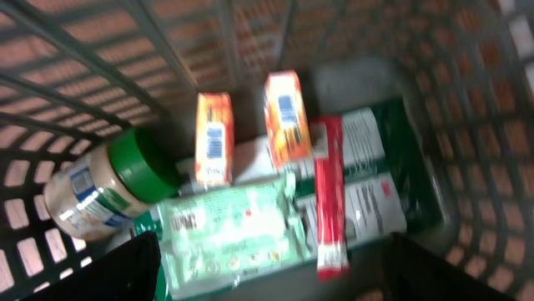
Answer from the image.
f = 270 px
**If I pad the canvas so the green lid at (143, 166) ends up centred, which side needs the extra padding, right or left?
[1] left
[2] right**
1

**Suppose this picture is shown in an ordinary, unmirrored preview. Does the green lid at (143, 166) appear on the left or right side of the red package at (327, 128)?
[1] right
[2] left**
2

